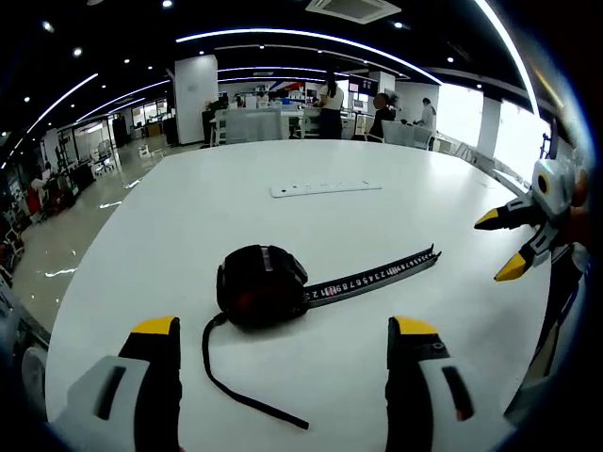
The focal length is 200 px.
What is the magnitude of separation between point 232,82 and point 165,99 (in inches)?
86.80

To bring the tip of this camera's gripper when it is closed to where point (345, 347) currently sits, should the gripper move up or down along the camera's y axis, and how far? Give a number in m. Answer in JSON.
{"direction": "down", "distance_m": 0.064}

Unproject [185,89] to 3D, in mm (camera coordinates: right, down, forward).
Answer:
(-2796, -3678, 3624)

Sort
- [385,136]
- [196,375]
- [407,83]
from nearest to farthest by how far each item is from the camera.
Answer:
[196,375]
[385,136]
[407,83]

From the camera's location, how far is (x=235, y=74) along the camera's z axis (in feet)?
15.48

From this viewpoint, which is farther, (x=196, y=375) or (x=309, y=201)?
(x=309, y=201)

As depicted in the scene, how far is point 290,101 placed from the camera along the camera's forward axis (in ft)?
15.71

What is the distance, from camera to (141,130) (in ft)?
13.74

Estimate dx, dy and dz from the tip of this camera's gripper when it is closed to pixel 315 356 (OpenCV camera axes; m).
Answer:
(0.019, 0.068, 0.056)

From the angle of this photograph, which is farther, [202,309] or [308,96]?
[308,96]

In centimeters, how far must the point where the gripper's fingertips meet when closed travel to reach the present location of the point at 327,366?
9.4

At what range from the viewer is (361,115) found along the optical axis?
10.200 feet

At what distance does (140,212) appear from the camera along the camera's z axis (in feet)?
1.25

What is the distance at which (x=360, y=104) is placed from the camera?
9.912ft

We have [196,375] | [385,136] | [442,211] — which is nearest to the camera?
[196,375]

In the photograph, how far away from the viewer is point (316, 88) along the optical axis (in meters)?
5.32

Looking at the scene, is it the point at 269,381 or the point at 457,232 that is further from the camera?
the point at 457,232

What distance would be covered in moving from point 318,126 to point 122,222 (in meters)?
3.17

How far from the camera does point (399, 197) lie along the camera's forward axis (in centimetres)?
46.6

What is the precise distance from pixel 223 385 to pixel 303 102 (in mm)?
6511

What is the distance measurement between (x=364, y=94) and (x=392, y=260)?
385.6 centimetres

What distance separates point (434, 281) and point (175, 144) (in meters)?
6.03

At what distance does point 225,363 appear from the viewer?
6.25 inches

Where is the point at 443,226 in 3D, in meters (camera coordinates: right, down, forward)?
(0.351, -0.011, 0.365)

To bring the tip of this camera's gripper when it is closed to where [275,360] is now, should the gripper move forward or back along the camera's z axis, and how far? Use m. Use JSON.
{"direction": "forward", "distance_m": 0.052}

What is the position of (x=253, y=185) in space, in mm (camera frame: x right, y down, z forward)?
(-97, -113, 481)

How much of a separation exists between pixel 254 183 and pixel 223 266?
14.06 inches
